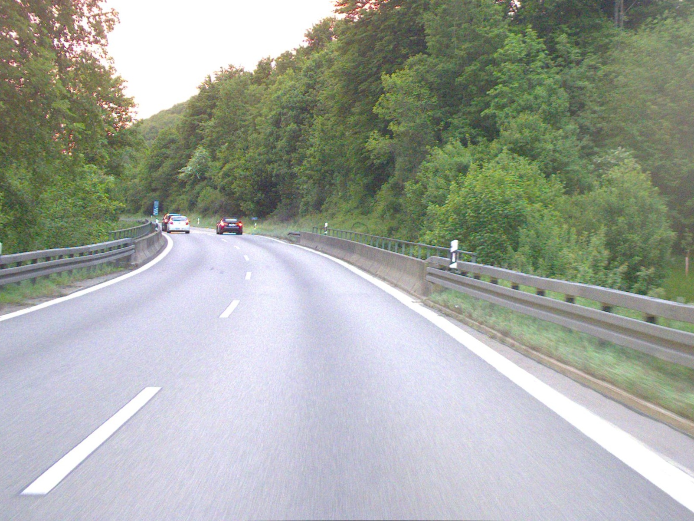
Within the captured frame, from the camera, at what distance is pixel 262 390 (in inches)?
584

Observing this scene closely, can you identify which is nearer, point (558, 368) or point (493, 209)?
point (558, 368)

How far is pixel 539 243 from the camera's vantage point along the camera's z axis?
64.5 metres

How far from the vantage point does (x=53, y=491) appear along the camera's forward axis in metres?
8.94

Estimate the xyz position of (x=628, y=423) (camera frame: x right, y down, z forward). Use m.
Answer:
(2.37, 1.36, 12.48)

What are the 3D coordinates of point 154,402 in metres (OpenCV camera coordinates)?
(-1.77, 1.30, 13.71)

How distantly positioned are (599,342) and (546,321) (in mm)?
3361

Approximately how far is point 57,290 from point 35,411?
22.2m

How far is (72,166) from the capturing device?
58.1 m

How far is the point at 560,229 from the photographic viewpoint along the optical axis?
6486cm

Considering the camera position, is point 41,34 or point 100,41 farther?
point 100,41

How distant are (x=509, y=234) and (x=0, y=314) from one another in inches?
1638

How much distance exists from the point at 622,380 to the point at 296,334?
8514 mm

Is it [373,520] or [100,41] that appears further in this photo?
[100,41]

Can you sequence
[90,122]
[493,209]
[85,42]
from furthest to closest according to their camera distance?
[493,209], [85,42], [90,122]

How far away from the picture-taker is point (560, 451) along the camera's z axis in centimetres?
1078

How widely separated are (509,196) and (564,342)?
48.6 m

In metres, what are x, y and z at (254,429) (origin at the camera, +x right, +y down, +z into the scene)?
(-0.74, 1.33, 11.83)

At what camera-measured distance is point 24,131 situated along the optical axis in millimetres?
58124

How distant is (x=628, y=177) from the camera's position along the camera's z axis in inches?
2855

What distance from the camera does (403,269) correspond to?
145 ft

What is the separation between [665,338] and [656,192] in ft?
193

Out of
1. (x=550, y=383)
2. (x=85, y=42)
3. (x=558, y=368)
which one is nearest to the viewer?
(x=550, y=383)
